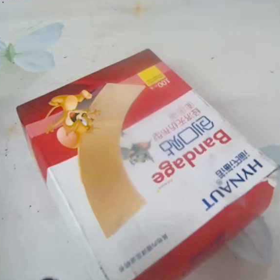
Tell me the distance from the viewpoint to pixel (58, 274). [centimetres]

~19.7 centimetres

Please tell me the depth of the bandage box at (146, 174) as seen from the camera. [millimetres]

~181 millimetres

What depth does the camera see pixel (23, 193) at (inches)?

~9.2 inches

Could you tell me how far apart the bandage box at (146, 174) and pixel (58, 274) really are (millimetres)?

~74 millimetres

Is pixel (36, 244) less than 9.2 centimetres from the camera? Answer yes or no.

no

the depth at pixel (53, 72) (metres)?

~0.311 metres

